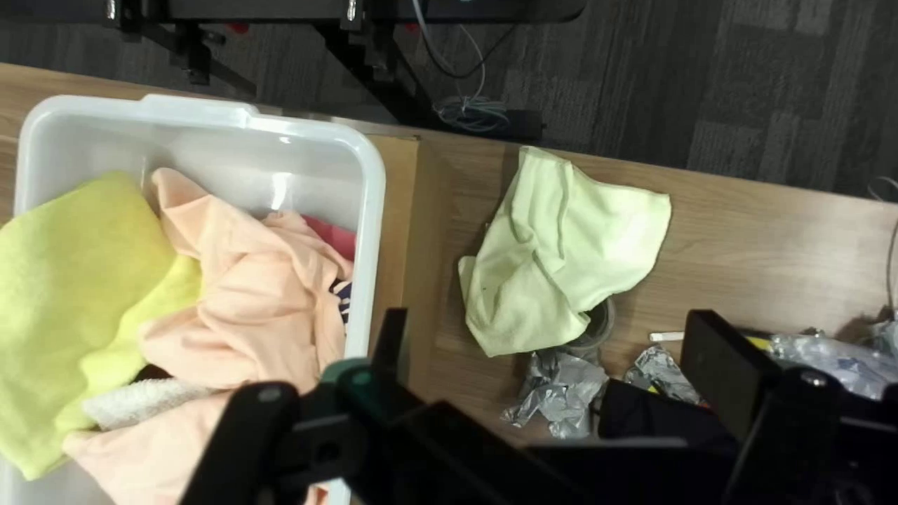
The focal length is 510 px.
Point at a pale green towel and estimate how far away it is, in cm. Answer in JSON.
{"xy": [568, 239], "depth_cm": 67.0}
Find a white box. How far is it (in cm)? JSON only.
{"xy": [373, 211], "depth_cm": 33.7}
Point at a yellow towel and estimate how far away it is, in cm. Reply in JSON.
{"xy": [85, 260], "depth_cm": 38.7}
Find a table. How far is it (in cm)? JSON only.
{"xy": [744, 246], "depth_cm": 65.1}
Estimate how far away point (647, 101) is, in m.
1.357
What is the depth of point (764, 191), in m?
0.644
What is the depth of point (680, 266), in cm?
66.1
